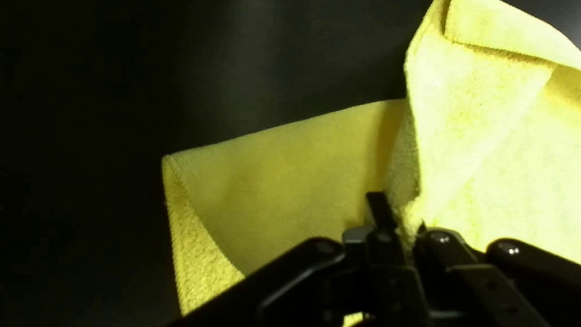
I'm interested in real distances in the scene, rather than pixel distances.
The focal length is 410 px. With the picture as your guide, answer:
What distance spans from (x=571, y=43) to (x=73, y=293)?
0.395m

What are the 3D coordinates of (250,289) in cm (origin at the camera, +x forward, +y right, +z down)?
(10.2, -1.0, 3.1)

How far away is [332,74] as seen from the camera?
28.7 centimetres

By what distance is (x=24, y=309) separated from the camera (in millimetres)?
228

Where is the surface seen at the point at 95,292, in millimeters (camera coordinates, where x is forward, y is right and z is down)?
(236, -108, 72)

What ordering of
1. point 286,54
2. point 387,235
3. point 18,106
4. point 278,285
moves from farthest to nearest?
point 286,54, point 18,106, point 387,235, point 278,285

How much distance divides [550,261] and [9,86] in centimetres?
27.0

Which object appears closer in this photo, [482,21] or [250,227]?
[250,227]

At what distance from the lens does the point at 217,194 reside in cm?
25.1

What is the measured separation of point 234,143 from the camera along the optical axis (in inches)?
10.33

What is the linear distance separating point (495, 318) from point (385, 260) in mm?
33

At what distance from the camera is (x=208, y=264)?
251 millimetres

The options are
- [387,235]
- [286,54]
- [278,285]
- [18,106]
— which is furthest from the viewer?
[286,54]

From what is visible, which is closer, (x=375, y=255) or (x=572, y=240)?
(x=375, y=255)

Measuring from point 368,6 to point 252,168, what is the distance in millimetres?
148

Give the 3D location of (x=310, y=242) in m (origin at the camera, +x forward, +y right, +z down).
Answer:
(0.121, 0.006, 0.023)

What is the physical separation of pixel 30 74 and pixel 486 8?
0.309m

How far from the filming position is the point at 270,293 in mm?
100

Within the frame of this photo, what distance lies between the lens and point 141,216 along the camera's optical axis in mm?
247

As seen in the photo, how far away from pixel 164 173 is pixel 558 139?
0.300 metres

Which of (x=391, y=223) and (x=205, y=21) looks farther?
(x=205, y=21)

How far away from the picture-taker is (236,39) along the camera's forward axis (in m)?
0.273

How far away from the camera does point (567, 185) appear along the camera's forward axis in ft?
1.051
